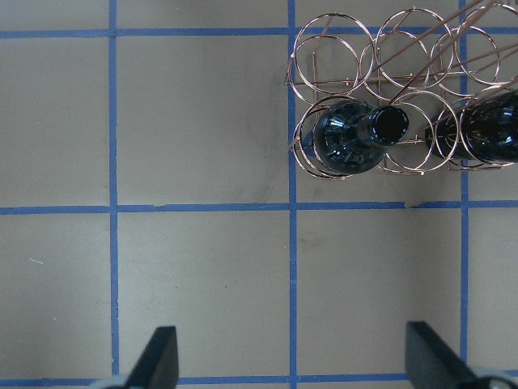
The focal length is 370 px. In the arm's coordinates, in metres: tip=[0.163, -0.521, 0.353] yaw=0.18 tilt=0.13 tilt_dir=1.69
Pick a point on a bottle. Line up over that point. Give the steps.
Bottle: pixel (353, 133)
Going straight down, the gripper lands at: (269, 246)
Offset right in the image ≈ 0.069 m
Offset up in the image ≈ 0.115 m
Image right, in the arm's axes = (cos(yaw), sin(yaw)) = (cos(0.18), sin(0.18)) = (0.984, 0.179)
Image up, in the arm's axes = (-sin(yaw), cos(yaw)) = (-0.179, 0.984)
Move = offset right × image right + offset up × image up = 0.069 × (0.984, 0.179) + 0.115 × (-0.179, 0.984) = (0.047, 0.126) m
Target = tip + move = (0.163, -0.521) + (0.047, 0.126) = (0.210, -0.395) m
Distance to move = √(0.047² + 0.126²) = 0.134 m
Lined up before moving (within 0.02 m)? 0.134 ≥ 0.02, so no
